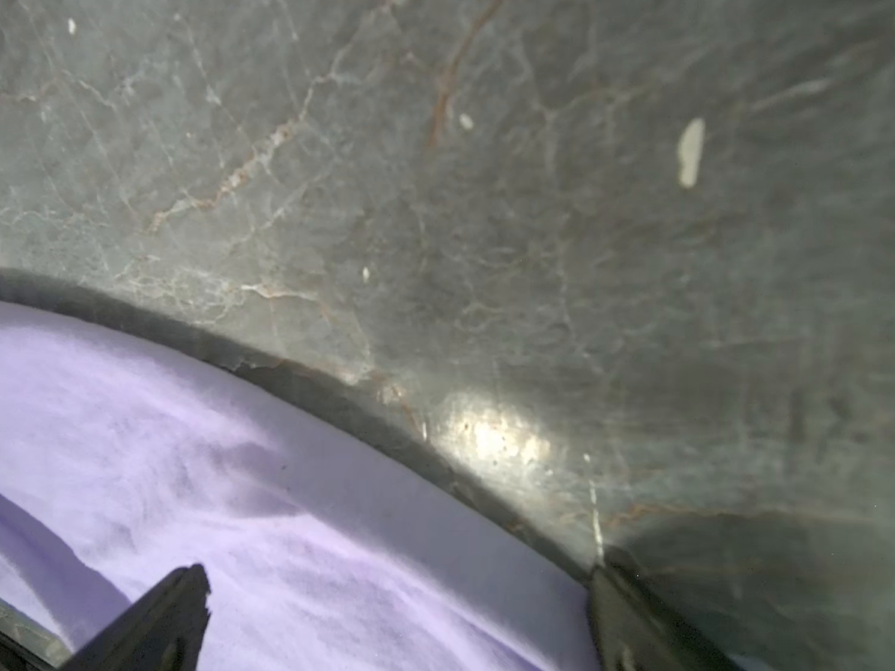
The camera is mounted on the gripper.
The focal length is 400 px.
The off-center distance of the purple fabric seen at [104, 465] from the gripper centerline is eleven centimetres to the left.
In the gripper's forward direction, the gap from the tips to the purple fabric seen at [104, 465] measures six centimetres.
